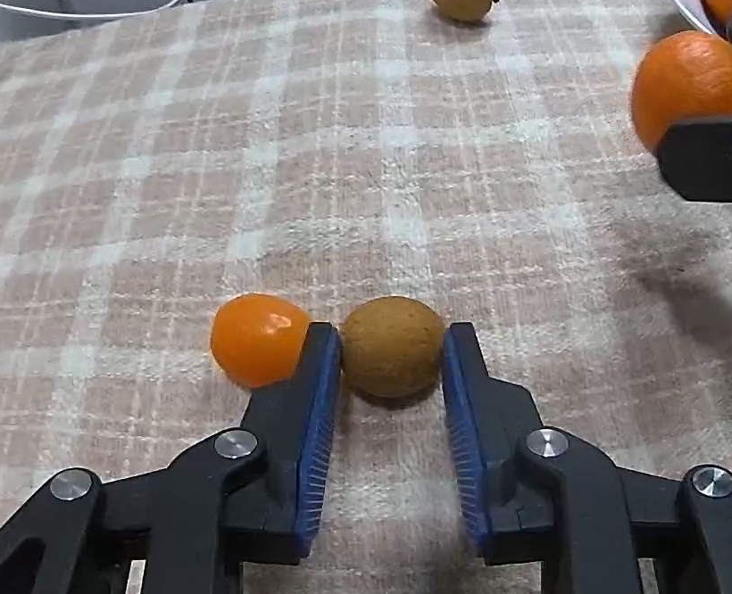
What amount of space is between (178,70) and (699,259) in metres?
0.215

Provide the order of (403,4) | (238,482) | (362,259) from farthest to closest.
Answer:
1. (403,4)
2. (362,259)
3. (238,482)

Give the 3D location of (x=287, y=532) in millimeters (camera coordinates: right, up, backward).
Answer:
(-11, -34, -73)

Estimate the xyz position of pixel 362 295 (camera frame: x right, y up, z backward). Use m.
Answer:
(-0.001, 0.000, -0.152)

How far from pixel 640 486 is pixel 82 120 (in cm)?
23.3

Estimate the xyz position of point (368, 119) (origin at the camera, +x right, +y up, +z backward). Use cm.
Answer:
(0.1, 6.2, -18.5)

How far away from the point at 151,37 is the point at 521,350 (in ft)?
0.722

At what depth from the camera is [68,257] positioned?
168 millimetres

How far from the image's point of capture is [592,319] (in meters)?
0.141

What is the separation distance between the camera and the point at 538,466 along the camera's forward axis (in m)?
0.078

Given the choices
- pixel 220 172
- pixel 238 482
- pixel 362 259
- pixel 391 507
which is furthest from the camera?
pixel 220 172

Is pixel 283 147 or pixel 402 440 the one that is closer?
pixel 402 440

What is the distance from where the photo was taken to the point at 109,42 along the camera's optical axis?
234 mm

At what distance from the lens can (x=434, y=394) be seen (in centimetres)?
13.6

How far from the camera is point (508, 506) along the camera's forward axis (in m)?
0.077

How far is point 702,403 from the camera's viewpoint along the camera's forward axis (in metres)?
0.123

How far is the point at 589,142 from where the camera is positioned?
0.172 m

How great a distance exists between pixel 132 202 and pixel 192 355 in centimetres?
6.6

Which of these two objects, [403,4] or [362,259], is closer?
[362,259]

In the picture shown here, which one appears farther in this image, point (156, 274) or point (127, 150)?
point (127, 150)

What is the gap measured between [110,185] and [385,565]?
0.507 feet

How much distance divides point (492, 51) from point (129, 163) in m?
0.149

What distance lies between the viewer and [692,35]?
4.19 inches
